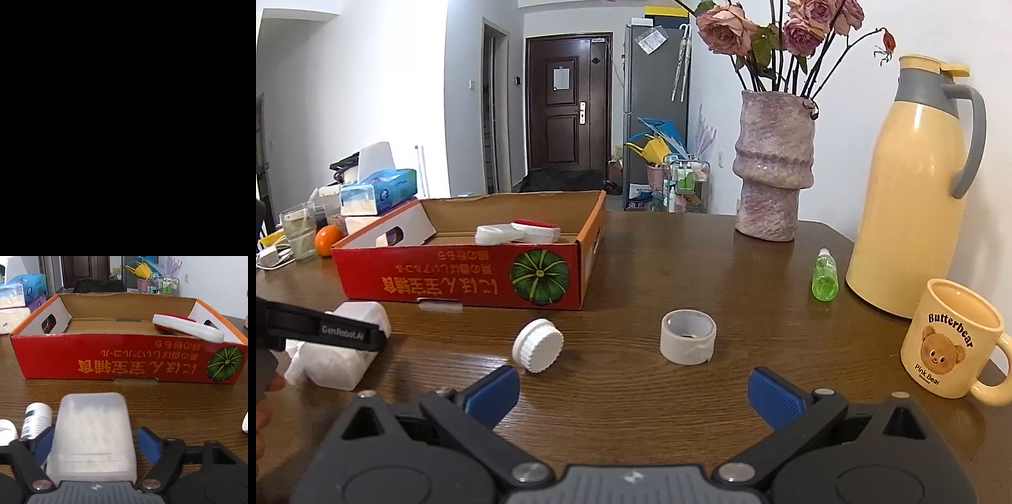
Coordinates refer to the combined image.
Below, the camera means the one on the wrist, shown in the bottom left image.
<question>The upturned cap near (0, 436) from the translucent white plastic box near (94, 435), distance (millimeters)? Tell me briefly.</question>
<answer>Around 103 mm, point to point.</answer>
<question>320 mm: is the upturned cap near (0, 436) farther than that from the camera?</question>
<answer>no</answer>
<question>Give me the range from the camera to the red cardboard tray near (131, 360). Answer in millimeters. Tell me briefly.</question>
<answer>Approximately 228 mm.</answer>
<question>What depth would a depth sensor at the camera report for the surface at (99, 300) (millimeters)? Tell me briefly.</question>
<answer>The depth is 392 mm.</answer>
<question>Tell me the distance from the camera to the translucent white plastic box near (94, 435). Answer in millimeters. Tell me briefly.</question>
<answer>Estimated at 137 mm.</answer>
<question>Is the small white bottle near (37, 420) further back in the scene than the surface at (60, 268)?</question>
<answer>no</answer>
